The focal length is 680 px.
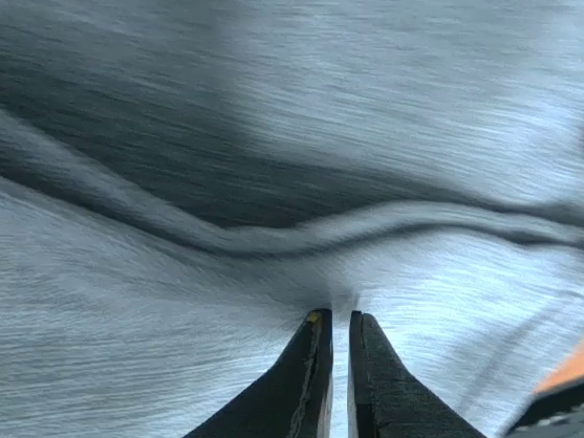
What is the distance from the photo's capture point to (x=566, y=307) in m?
0.174

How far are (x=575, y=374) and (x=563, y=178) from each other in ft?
0.541

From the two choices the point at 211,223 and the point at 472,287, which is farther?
the point at 472,287

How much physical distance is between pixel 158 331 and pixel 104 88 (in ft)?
0.166

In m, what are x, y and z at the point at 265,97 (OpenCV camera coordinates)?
(-0.004, -0.020, 0.111)

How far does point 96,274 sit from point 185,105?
0.034 meters

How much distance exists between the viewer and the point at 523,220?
153 millimetres

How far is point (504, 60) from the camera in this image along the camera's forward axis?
119 millimetres

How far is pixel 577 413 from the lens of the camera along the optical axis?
320 mm

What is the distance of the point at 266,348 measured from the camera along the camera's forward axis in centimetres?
14.7

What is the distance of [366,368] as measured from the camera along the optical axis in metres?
0.107

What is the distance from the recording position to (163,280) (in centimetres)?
12.6

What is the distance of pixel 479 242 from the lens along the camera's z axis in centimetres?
14.8

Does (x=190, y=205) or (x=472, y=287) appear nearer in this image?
(x=190, y=205)

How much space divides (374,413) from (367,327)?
0.044 meters

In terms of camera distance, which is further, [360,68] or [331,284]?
[331,284]

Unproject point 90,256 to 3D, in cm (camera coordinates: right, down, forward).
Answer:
(-3.3, 0.6, 11.7)

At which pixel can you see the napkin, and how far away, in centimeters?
(59, 173), 10.8 centimeters
